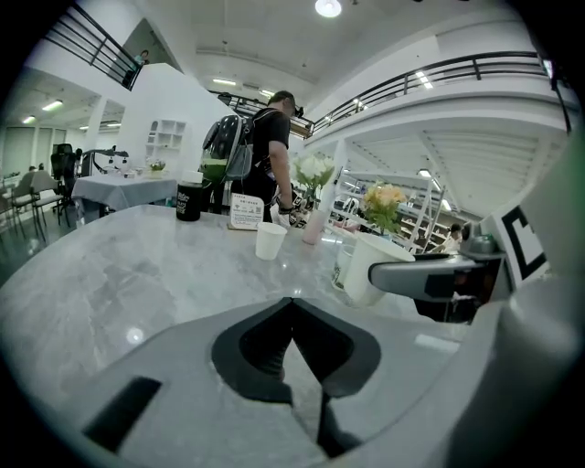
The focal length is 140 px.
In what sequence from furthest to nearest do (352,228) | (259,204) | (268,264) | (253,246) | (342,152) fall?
1. (352,228)
2. (342,152)
3. (259,204)
4. (253,246)
5. (268,264)

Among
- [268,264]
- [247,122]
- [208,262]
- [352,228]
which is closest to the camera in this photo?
[208,262]

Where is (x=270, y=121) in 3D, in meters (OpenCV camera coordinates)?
(-0.133, -0.630, 0.667)

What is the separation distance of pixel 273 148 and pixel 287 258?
60.8cm

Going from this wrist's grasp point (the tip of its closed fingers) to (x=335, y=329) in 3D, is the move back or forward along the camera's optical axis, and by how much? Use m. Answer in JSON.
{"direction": "back", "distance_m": 0.048}

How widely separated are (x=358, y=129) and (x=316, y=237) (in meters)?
2.906

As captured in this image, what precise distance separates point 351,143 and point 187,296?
3.788 meters

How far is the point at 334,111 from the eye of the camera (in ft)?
10.724

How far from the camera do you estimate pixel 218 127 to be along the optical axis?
0.587 meters

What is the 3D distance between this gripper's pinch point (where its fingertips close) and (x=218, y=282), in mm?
165

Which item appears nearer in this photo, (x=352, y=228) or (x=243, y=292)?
(x=243, y=292)

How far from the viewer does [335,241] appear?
0.623 metres

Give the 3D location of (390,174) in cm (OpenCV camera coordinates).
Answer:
(147.6, -85.5, 175.4)

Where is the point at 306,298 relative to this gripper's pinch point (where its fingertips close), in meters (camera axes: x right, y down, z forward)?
(0.016, 0.068, 0.121)

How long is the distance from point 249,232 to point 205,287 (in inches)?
10.85

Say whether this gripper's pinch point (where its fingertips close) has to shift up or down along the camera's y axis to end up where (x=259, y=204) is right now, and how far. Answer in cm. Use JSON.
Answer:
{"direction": "up", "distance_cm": 14.6}

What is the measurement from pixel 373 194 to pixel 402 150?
3.294 m

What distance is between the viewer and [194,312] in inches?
5.53

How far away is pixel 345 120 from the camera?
2448mm

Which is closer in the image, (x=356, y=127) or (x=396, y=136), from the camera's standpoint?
(x=396, y=136)

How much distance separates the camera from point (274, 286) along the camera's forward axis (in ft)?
0.788

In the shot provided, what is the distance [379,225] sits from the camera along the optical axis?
45.1 cm

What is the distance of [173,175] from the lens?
2347 millimetres

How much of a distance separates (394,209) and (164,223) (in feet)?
2.426

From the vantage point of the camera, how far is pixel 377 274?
4.57 inches

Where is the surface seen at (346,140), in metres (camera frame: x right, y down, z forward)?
(1.217, -2.052, 2.697)

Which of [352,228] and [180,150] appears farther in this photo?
[352,228]
